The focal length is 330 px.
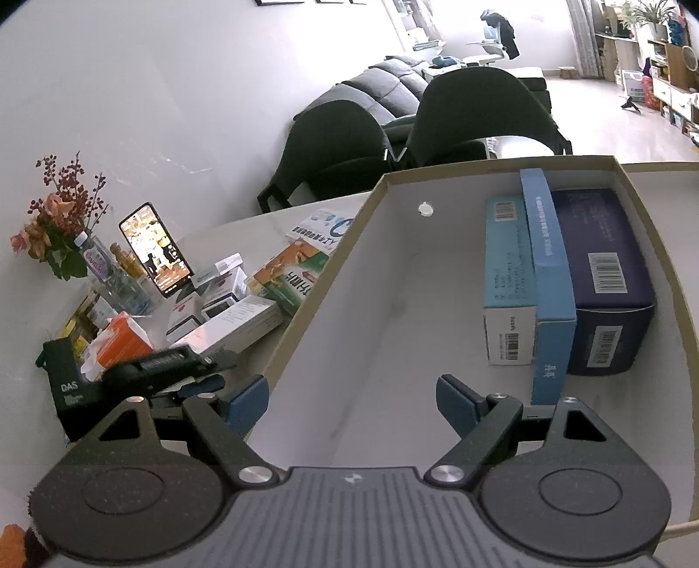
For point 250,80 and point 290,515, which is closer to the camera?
point 290,515

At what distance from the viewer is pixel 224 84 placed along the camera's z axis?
0.976 m

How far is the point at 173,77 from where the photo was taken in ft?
2.543

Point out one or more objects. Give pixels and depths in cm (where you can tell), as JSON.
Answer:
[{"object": "silver-white box", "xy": [232, 323], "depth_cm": 36.0}, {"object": "orange tissue pack", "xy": [122, 341], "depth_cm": 44.9}, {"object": "flower vase", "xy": [57, 223]}, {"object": "propped phone", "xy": [155, 249], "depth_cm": 48.8}, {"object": "navy box", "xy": [607, 280], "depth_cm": 16.9}, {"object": "light blue box", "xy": [509, 280], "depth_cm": 21.7}]

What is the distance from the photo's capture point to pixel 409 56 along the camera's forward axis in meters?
2.295

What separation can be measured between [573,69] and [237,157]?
174.84 inches

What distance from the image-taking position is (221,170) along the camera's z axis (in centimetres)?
101.7

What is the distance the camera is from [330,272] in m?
0.256

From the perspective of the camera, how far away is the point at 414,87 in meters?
2.048

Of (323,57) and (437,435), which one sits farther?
(323,57)

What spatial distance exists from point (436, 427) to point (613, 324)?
0.151 m

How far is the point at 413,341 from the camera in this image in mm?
302

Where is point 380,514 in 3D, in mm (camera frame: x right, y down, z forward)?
(5, 35, 46)

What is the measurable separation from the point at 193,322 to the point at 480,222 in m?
0.413

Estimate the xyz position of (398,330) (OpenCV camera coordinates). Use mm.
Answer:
(45, 25, 318)

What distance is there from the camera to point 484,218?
1.025 feet

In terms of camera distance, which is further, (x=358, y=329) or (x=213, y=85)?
(x=213, y=85)

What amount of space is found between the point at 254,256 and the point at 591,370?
0.526m
